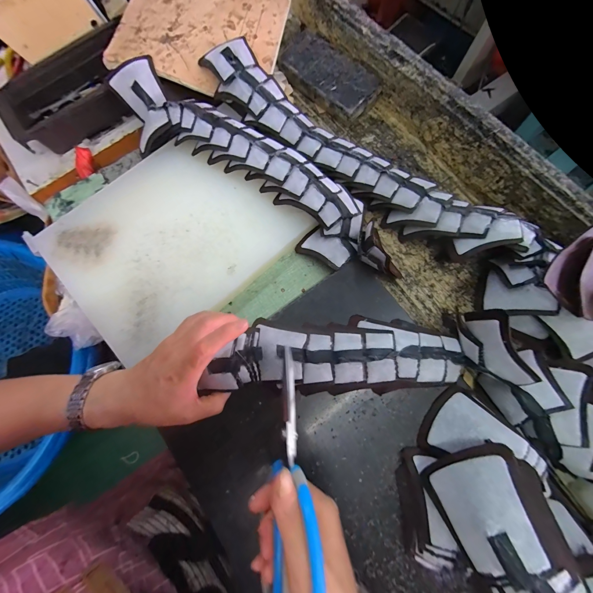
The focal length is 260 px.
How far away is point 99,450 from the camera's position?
20.15 inches

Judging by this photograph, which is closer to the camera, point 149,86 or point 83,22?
point 149,86

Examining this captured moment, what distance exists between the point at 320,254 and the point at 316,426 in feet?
0.672

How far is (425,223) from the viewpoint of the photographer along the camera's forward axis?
0.341m

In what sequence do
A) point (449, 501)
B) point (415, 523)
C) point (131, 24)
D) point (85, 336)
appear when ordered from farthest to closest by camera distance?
1. point (131, 24)
2. point (85, 336)
3. point (415, 523)
4. point (449, 501)

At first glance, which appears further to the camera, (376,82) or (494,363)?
(376,82)

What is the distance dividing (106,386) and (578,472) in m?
0.451

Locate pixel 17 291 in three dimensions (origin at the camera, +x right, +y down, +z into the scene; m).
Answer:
(-0.699, -0.013, 0.658)

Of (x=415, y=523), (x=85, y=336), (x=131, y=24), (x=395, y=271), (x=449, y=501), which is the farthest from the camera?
(x=131, y=24)

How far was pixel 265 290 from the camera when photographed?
0.361 m

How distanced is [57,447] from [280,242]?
52.7cm

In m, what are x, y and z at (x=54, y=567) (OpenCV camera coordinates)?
(-0.162, 0.182, 0.176)

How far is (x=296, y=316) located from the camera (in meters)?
0.318

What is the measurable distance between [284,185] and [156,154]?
0.714 ft

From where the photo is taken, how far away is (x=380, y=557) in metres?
0.255

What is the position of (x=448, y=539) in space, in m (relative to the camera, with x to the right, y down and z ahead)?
(0.127, 0.204, 0.220)

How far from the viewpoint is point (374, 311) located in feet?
1.044

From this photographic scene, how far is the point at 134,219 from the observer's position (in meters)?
0.372

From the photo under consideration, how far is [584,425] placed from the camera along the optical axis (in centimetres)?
23.8

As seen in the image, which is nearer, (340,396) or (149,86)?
(340,396)

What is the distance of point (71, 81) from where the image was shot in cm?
44.8

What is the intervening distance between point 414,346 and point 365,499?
0.537 feet

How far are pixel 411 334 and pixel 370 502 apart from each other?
17.6 centimetres
